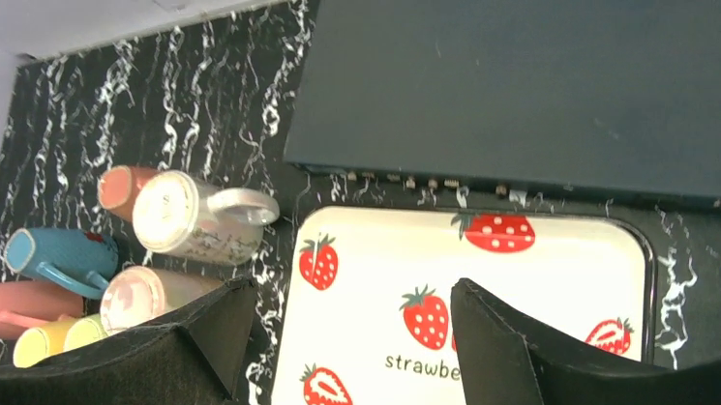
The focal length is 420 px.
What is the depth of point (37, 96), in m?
0.733
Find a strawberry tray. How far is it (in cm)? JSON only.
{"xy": [366, 395], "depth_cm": 43.1}
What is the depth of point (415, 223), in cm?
44.6
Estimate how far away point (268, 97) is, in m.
0.554
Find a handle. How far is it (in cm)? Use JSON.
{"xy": [243, 203], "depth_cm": 42.7}
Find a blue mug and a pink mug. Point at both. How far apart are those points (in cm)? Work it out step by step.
Blue mug: at (67, 256), depth ≈ 52.3 cm
Pink mug: at (124, 179), depth ≈ 47.0 cm
Difference in the image plane ≈ 13.8 cm
Depth difference = 52.3 - 47.0 = 5.3 cm
Total distance = √(difference in the image plane² + depth difference²) = √(13.8² + 5.3²) = 14.8 cm
